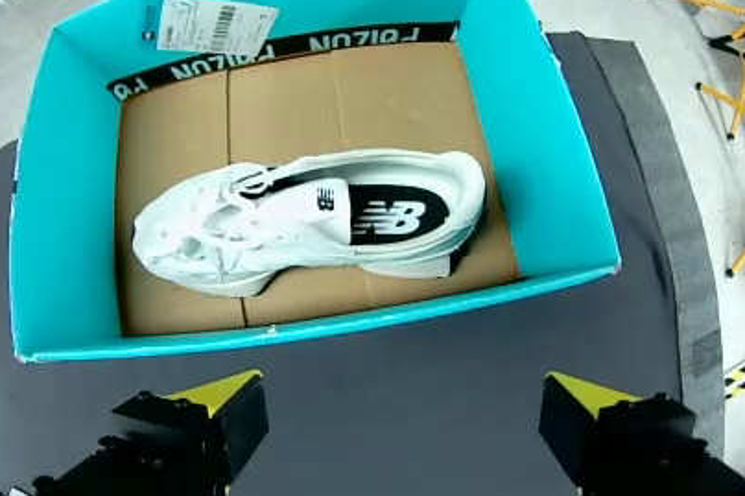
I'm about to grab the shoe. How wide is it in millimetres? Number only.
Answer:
76
